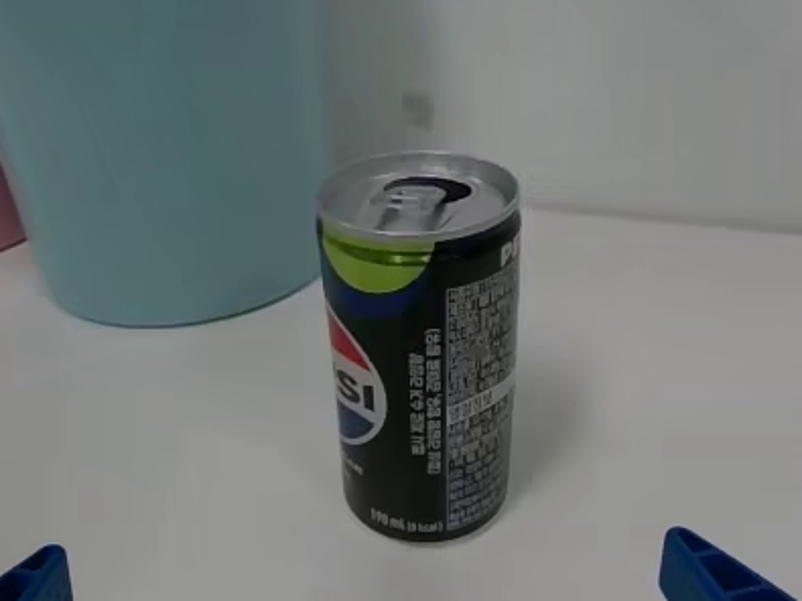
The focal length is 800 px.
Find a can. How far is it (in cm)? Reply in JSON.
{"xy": [419, 350], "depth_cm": 19.8}
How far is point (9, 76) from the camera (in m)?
0.295
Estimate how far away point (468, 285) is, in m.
0.191
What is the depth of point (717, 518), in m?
0.239
